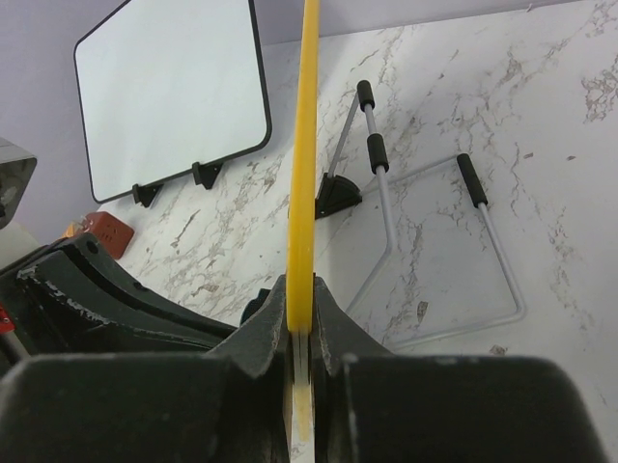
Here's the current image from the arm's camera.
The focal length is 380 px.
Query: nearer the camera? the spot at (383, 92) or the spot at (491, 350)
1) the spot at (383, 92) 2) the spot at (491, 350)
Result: 2
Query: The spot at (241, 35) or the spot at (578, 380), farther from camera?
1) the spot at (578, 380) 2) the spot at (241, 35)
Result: 2
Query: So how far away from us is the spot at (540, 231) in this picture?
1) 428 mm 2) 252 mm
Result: 2
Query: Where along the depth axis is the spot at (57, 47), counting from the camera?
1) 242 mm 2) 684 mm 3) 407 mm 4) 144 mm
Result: 2
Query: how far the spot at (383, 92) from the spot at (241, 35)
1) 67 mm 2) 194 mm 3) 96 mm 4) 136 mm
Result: 2
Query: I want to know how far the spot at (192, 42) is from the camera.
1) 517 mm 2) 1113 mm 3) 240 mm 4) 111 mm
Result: 1
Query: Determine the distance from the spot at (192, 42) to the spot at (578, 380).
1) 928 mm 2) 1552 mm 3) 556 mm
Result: 3
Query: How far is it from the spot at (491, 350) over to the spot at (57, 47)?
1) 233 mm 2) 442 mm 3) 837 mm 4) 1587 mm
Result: 3
